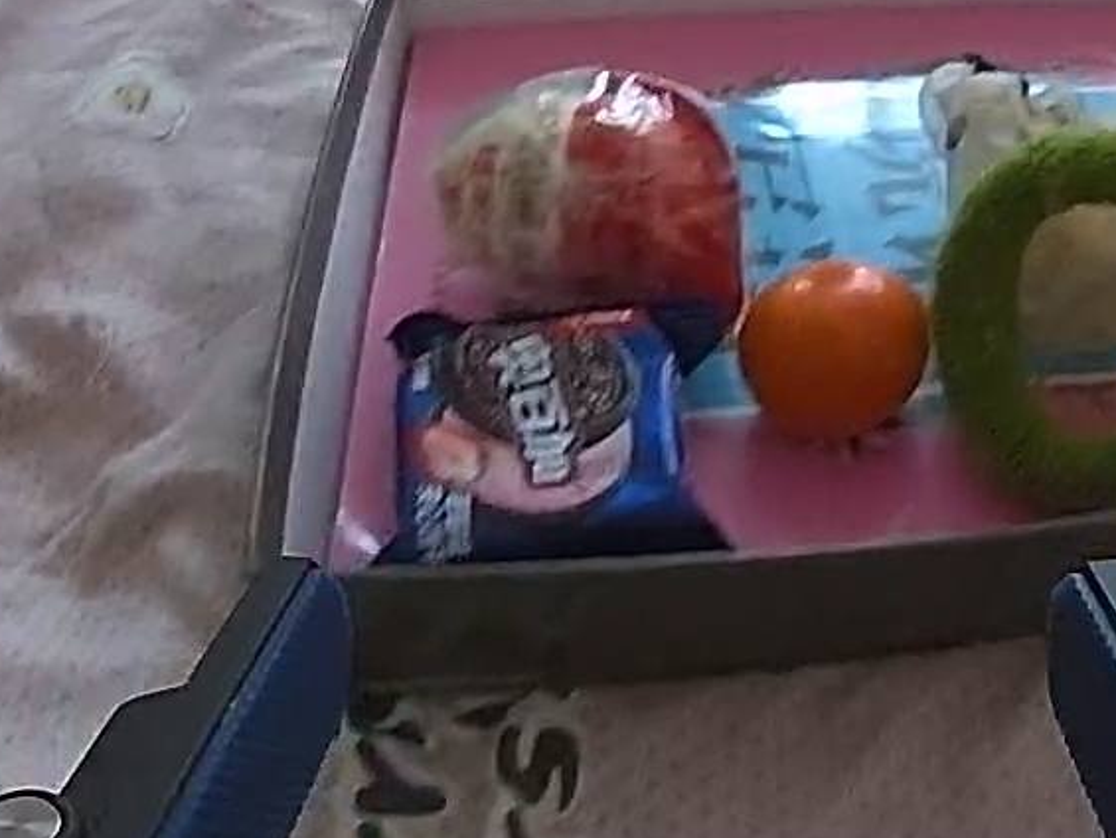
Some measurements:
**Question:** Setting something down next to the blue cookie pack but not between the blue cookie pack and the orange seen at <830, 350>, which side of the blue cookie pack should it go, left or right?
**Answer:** left

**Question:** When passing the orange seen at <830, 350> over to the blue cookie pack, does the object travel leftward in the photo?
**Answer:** yes

